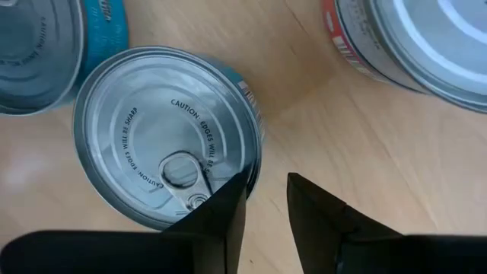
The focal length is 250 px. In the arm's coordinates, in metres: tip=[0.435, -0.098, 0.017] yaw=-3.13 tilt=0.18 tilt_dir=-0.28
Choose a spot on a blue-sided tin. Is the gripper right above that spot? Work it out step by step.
Blue-sided tin: at (62, 34)
Going straight down, the gripper lands at: (272, 160)
Error right in the picture ≈ -0.085 m
Error up in the picture ≈ 0.062 m
Picture right, in the arm's axes = (cos(yaw), sin(yaw)) = (cos(-3.13), sin(-3.13)) = (-1.000, -0.012)
Picture up, in the arm's axes = (-sin(yaw), cos(yaw)) = (0.012, -1.000)
Move = error right * picture right + error up * picture up = -0.085 * (-1.000, -0.012) + 0.062 * (0.012, -1.000) = (0.086, -0.061) m
Goal = tip + move = (0.435, -0.098) + (0.086, -0.061) = (0.521, -0.159) m
Distance to move = sqrt(0.086^2 + (-0.061)^2) = 0.105 m
Lined up (within 0.02 m)? 0.105 >= 0.02, so no
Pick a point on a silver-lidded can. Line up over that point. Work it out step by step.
Silver-lidded can: at (166, 103)
Going straight down, the gripper lands at: (272, 160)
Error right in the picture ≈ -0.043 m
Error up in the picture ≈ 0.034 m
Picture right, in the arm's axes = (cos(yaw), sin(yaw)) = (cos(-3.13), sin(-3.13)) = (-1.000, -0.012)
Picture up, in the arm's axes = (-sin(yaw), cos(yaw)) = (0.012, -1.000)
Move = error right * picture right + error up * picture up = -0.043 * (-1.000, -0.012) + 0.034 * (0.012, -1.000) = (0.043, -0.033) m
Goal = tip + move = (0.435, -0.098) + (0.043, -0.033) = (0.478, -0.131) m
Distance to move = sqrt(0.043^2 + (-0.033)^2) = 0.054 m
Already lined up (within 0.02 m)? 0.054 >= 0.02, so no
